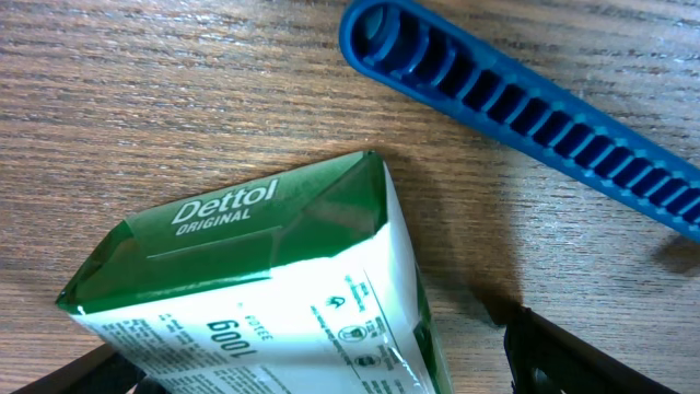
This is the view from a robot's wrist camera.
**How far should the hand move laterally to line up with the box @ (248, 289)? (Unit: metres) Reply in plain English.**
To line the gripper up with the box @ (248, 289), it needs to move 0.014 m left.

